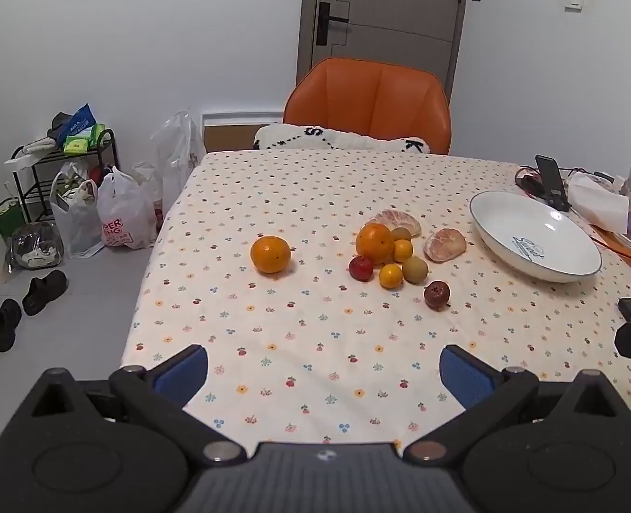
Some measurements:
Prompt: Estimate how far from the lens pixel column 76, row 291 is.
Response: ~1.309 meters

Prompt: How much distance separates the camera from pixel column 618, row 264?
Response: ~0.414 meters

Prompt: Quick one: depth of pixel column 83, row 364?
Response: ~1.032 meters

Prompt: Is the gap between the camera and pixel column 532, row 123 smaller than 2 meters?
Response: yes

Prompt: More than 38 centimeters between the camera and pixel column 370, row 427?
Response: no

